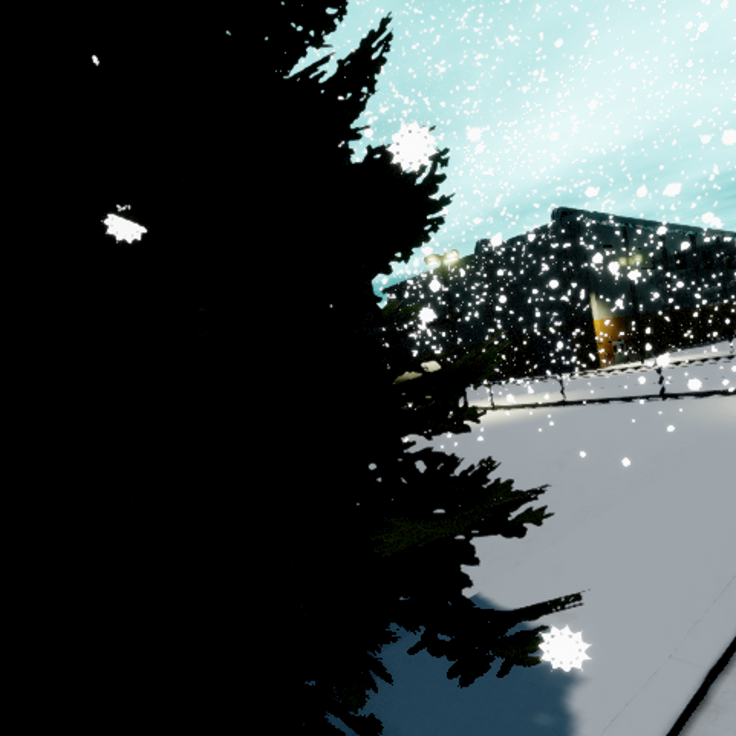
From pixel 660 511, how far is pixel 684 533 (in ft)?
3.47

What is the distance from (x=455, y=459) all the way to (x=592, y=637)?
2.50m

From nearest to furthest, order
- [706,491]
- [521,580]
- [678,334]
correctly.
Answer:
[521,580]
[706,491]
[678,334]

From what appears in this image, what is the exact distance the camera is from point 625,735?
3615 millimetres

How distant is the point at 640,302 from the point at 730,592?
57370mm

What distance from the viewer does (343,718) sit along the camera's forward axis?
11.8ft

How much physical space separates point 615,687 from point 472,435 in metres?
17.5

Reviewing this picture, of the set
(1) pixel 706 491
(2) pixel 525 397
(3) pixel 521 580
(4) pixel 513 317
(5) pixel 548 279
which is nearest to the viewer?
(3) pixel 521 580

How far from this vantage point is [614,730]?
12.1 feet

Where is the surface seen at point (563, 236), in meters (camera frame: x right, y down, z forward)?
(20.48, -13.47, 50.65)

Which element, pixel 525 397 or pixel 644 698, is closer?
pixel 644 698

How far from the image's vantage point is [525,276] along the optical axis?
180ft

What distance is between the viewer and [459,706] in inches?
172

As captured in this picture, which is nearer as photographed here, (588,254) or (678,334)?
(588,254)

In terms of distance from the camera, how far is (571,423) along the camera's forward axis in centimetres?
2004

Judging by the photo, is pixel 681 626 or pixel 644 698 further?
pixel 681 626

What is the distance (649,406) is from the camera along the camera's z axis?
68.1ft

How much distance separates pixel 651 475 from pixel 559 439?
19.9 feet

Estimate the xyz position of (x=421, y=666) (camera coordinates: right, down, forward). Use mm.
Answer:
(598, 3225, 5075)

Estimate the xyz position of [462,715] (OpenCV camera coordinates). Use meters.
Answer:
(0.88, 3.15, 4.22)

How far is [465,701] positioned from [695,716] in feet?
6.36

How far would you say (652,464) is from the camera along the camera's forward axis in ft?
38.5

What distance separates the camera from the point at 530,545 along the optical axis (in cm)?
816
